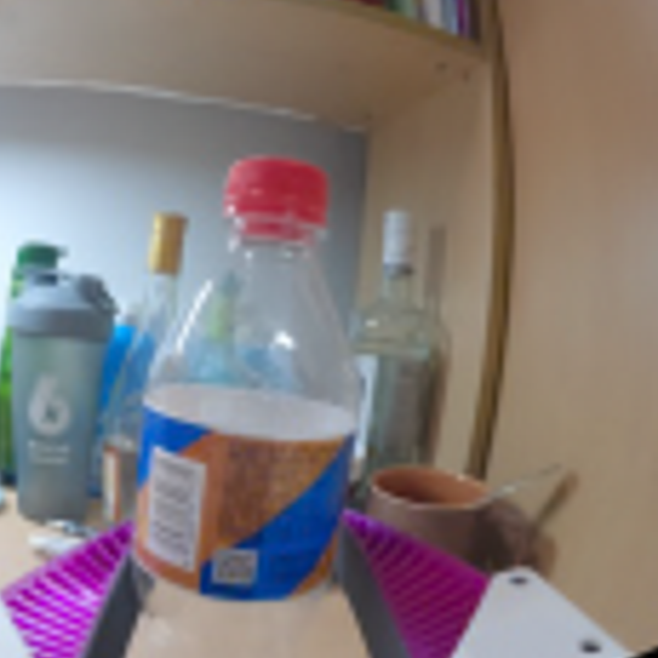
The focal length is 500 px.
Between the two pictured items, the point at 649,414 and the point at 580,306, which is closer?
the point at 649,414

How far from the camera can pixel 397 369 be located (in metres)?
0.459

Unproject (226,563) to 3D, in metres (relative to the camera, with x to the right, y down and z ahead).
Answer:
(-0.022, 0.055, 0.105)

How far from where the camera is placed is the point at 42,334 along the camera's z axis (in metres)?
0.359

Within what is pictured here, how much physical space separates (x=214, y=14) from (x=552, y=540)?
51.4cm

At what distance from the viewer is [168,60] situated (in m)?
0.455

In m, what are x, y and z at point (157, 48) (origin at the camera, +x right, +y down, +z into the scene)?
(-0.163, -0.286, 0.427)

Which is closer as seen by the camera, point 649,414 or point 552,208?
point 649,414

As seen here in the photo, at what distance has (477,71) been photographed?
0.435 meters

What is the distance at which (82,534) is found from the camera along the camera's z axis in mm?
364

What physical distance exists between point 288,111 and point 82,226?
0.331 m

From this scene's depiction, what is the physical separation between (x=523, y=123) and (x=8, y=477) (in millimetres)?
626

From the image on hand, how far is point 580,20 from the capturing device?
1.077ft

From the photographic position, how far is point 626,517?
10.90 inches

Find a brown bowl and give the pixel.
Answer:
[443, 506]

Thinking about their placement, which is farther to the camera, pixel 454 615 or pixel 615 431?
pixel 615 431

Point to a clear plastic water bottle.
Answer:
[243, 420]

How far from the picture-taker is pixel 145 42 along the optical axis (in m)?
0.414

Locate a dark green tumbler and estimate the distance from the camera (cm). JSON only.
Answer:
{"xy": [54, 386], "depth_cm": 36.5}

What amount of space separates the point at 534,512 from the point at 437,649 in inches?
12.61
